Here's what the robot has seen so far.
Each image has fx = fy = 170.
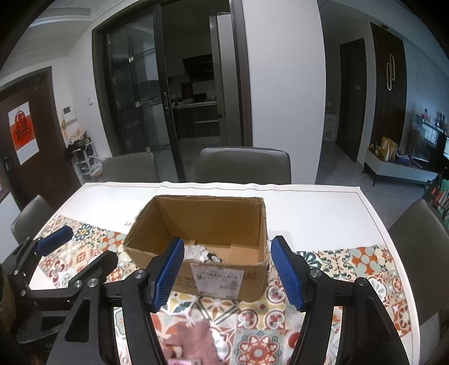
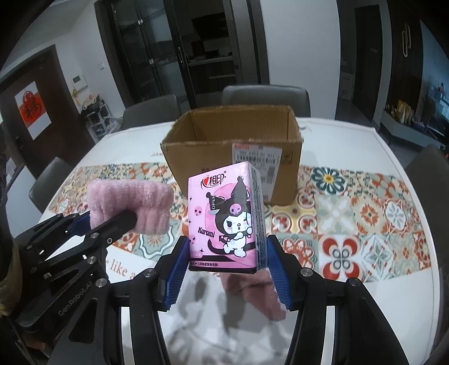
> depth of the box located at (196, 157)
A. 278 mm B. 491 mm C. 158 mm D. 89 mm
A.
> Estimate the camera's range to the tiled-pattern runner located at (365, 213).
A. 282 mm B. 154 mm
A.
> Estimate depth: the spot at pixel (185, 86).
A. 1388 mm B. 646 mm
A.
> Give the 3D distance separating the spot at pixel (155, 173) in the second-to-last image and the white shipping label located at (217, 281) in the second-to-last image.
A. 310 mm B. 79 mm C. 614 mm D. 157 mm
C.
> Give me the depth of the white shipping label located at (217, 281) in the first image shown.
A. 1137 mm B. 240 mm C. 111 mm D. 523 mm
B.
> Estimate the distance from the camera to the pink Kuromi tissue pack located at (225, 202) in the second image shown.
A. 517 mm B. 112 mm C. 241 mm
B.
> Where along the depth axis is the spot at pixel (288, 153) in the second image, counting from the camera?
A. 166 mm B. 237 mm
B.
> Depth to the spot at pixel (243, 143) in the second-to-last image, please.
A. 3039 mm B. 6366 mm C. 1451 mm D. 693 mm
C.
